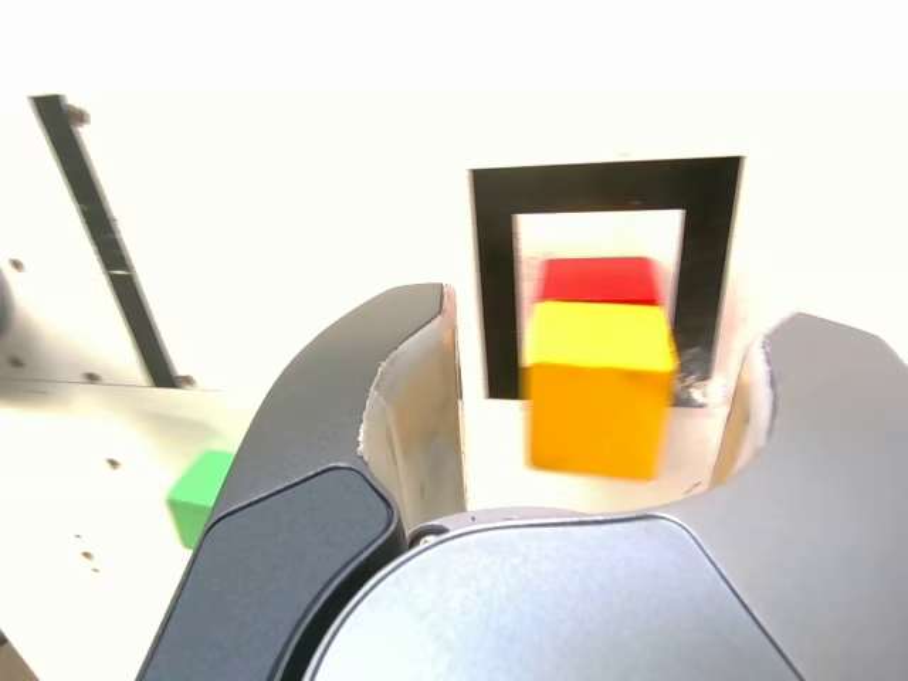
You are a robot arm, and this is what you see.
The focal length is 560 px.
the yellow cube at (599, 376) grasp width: 4 centimeters
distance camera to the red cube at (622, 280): 20 centimeters
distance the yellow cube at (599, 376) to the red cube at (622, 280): 5 centimeters
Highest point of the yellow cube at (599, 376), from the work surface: 7 centimeters
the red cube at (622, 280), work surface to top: 3 centimeters
